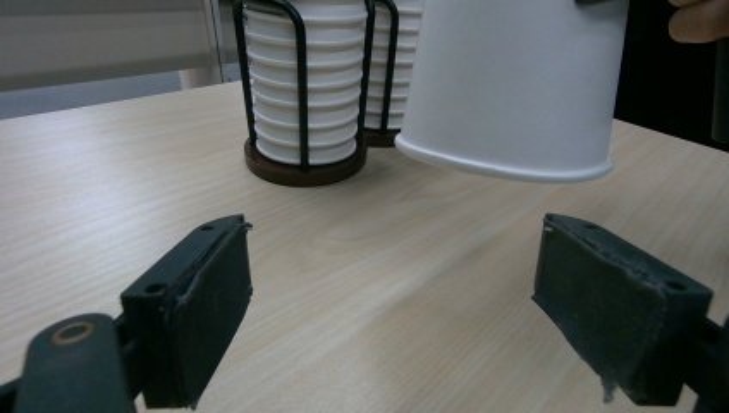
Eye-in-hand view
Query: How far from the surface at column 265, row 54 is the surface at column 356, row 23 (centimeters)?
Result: Approximately 6.3 centimetres.
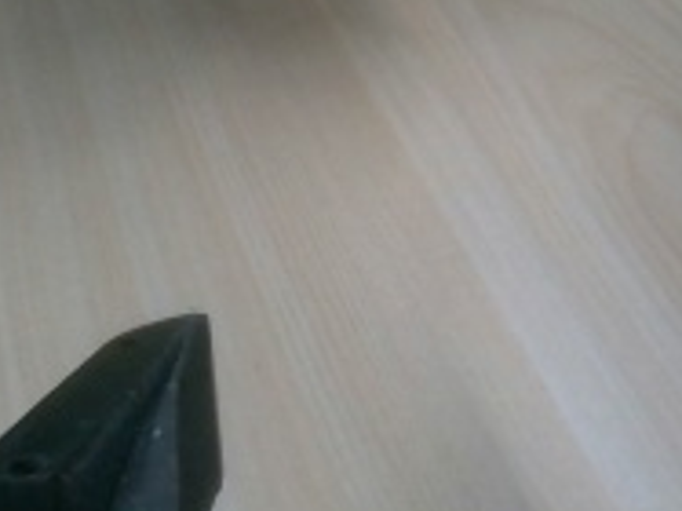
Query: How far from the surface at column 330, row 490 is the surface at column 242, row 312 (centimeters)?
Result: Approximately 5.4 centimetres.
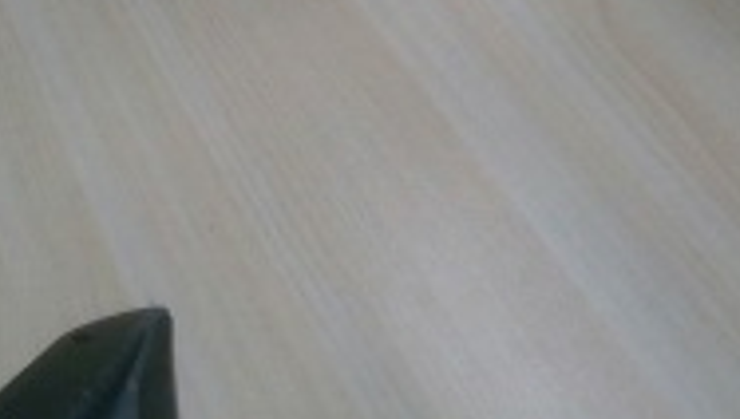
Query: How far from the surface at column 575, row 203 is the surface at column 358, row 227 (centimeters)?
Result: Approximately 4.8 centimetres.
